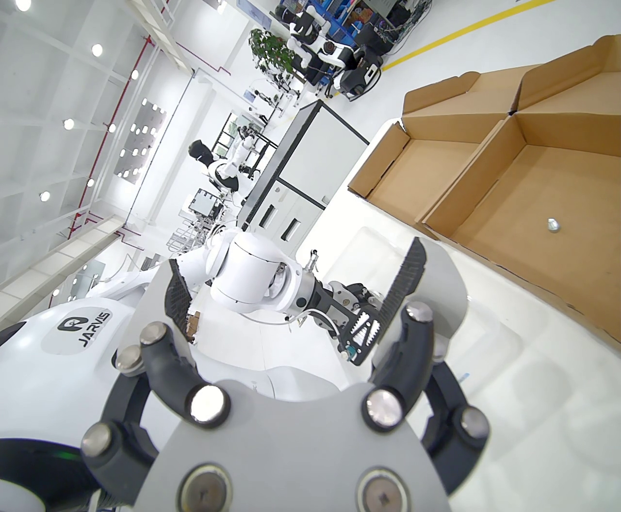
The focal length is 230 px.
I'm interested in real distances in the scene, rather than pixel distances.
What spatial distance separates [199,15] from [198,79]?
3.532ft

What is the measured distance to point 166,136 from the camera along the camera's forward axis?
14.624ft

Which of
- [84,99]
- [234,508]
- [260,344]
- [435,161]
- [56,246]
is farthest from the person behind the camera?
[56,246]

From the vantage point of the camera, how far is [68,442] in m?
0.221

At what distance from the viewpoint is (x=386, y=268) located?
1.635ft

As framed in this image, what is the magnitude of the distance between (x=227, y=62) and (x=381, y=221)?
16.284 feet

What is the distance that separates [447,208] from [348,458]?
421mm

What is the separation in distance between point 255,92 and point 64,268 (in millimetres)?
4680

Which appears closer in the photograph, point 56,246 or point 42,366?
point 42,366

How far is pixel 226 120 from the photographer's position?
14.136 ft

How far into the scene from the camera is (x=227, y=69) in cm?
402.1

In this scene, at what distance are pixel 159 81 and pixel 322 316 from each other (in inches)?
222.18

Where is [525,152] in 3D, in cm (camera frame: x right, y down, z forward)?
(37.4, -16.0, 34.5)

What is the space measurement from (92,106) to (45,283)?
3.126m

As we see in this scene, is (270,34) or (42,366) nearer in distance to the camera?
(42,366)

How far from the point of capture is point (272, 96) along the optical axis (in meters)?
4.089

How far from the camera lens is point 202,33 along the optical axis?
3.892 metres

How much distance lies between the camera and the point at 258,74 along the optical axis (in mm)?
4049

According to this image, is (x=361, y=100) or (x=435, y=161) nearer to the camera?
(x=435, y=161)

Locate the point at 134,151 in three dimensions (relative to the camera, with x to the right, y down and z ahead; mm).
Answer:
(-3327, -2041, 4675)

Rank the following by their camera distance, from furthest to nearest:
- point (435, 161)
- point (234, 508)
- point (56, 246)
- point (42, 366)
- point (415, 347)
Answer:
point (56, 246), point (435, 161), point (42, 366), point (415, 347), point (234, 508)

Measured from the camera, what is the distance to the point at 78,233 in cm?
474.4

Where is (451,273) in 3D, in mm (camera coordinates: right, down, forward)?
(54, 8, 79)
